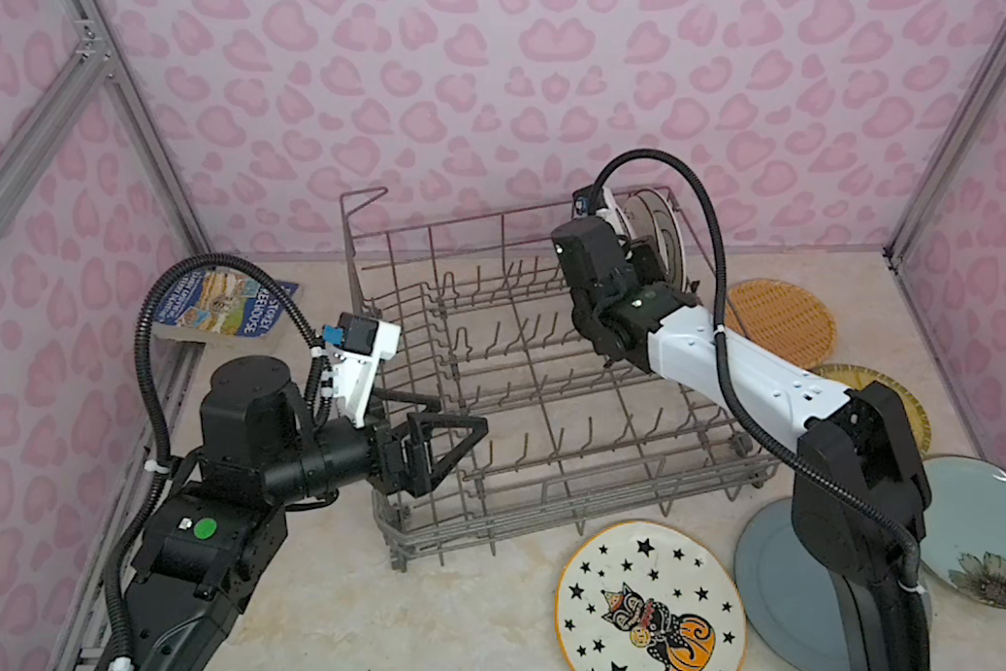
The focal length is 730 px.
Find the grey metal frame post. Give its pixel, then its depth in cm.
(95, 32), 92.0 cm
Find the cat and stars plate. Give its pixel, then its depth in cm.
(651, 625), 83.7 cm
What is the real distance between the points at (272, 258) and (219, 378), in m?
0.75
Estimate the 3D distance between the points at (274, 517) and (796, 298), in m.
0.90
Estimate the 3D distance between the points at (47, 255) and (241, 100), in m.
0.33
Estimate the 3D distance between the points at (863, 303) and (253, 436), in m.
1.01
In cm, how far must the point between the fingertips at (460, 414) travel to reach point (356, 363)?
11.7
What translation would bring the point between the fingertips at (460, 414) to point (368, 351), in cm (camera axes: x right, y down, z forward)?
-7.2, -6.2, -6.9
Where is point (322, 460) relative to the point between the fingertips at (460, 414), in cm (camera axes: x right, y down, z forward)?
-10.4, 2.5, -9.1
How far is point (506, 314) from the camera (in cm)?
110.7
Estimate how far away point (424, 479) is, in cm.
58.6
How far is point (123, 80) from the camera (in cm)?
97.7
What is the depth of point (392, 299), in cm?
110.9
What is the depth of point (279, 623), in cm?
85.4
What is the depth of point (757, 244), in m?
1.26
